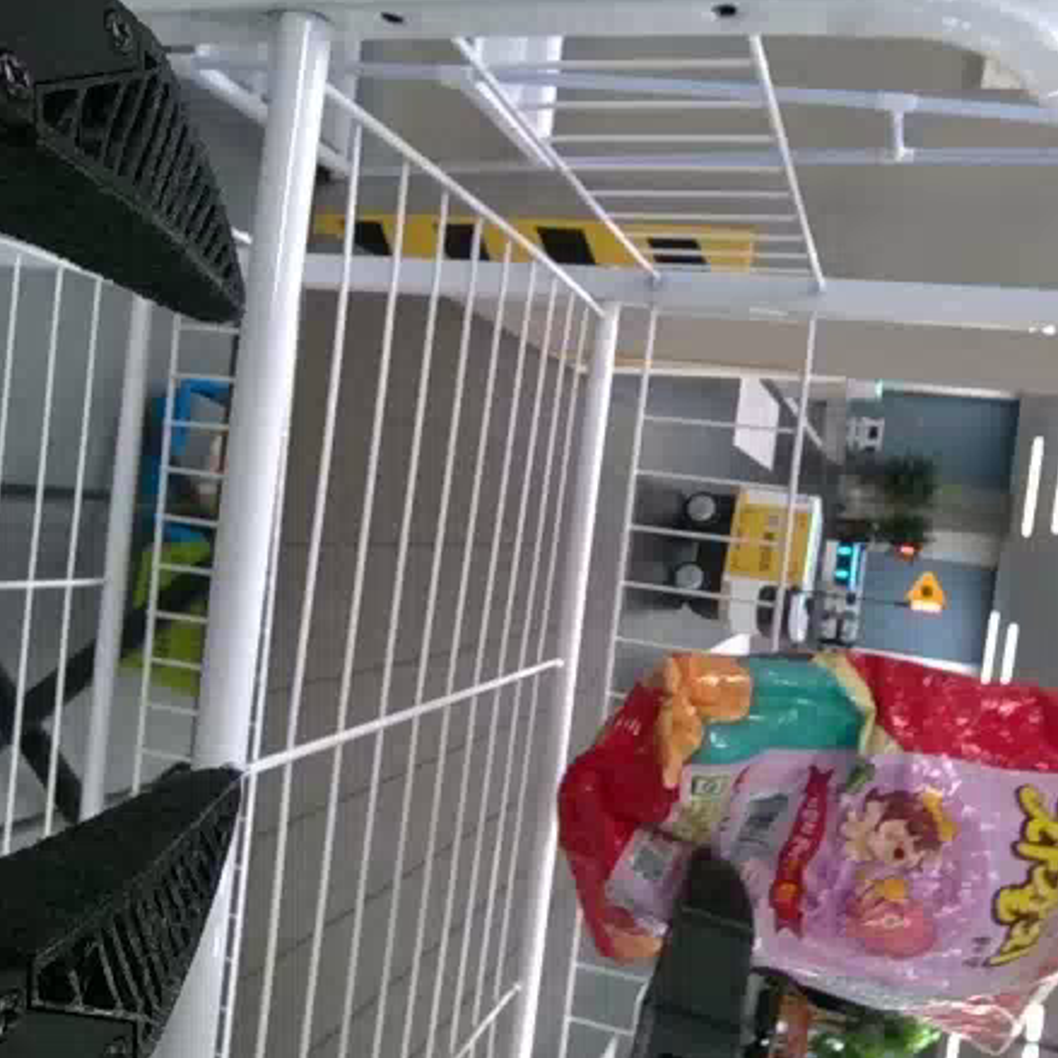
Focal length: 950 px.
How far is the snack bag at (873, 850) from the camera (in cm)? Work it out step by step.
Physical size ≈ 12.1 cm
Endpoints: (838, 993), (919, 665)
Size in pixels = √((919 - 838)² + (993 - 665)²) = 338 px
Distance = focal length × physical size / size in pixels = 950 × 12.1 / 338 = 34.0 cm
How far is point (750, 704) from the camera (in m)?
0.328
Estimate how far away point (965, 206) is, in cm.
136.8
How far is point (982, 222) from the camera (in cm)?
136.1
